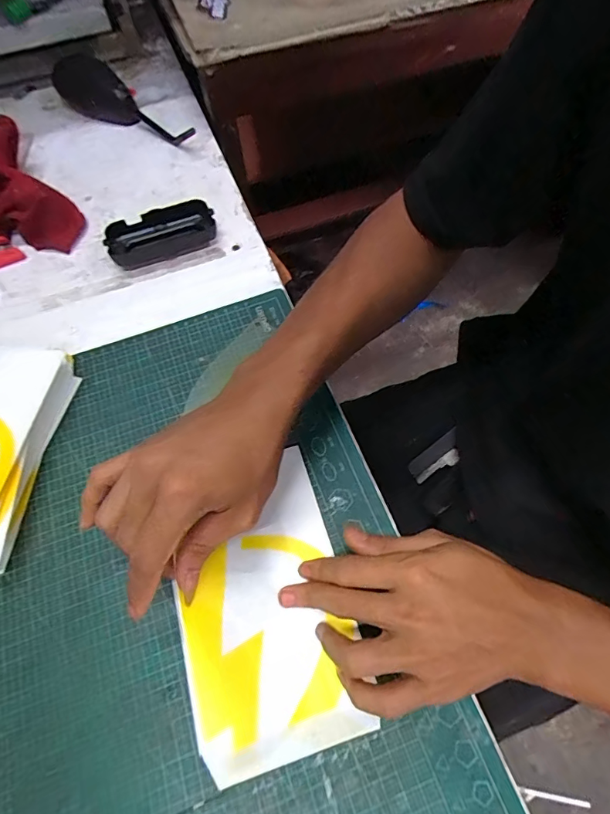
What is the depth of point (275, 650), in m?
0.275
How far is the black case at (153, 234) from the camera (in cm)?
48.0
